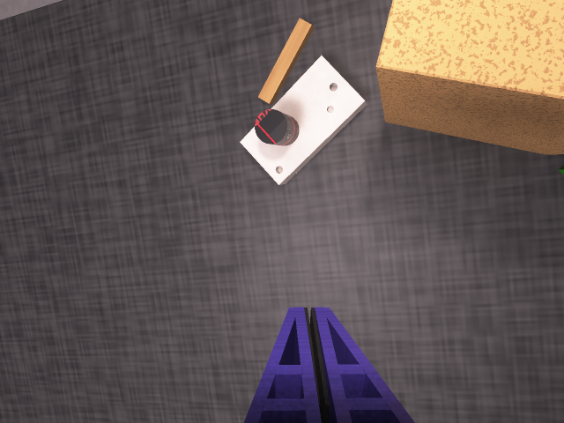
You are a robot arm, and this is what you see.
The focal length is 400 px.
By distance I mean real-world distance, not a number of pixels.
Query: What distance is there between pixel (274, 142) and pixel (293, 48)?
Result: 11.0 cm
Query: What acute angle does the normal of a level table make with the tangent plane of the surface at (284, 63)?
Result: 89°
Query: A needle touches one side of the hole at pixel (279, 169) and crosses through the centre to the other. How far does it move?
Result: 0.7 cm
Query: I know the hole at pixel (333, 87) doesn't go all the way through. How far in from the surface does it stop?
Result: 1.1 cm
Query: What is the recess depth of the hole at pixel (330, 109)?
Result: 0.7 cm
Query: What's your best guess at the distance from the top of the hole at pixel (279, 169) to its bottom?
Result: 0.9 cm
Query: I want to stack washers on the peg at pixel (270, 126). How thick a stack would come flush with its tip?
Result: 4.5 cm
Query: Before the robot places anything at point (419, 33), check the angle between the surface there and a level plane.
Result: 0°
